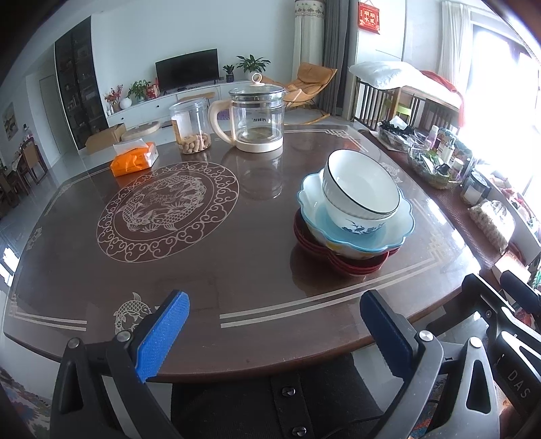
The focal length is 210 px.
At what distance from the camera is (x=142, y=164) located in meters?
0.502

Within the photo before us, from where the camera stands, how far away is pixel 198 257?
31.9 centimetres

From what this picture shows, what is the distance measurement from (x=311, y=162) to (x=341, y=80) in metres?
2.267

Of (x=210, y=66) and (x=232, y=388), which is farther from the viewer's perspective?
(x=210, y=66)

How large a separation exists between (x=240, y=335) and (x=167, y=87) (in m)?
3.121

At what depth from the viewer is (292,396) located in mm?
202

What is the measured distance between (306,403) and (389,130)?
39.05 inches

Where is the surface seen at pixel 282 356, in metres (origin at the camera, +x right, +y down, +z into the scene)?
(0.011, 0.152, 0.223)

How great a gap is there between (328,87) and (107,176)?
2.544 meters

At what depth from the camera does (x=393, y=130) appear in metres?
0.731

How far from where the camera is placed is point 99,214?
0.392 meters

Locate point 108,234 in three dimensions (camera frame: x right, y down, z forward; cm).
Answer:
(-36.1, 0.4, 35.0)

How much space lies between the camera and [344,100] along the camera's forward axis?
209.9 centimetres

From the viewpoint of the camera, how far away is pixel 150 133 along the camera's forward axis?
2.098 m

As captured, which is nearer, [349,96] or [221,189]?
[221,189]

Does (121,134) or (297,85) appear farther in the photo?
(121,134)

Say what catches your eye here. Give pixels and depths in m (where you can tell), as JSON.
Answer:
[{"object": "white bowl", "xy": [360, 188], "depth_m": 0.277}, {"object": "scalloped light-blue bowl", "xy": [388, 233], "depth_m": 0.262}, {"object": "orange tissue pack", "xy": [135, 158], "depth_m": 0.489}, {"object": "brown table", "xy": [236, 256], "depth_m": 0.322}, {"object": "glass kettle", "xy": [257, 116]}]

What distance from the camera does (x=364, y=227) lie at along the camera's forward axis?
24.6cm
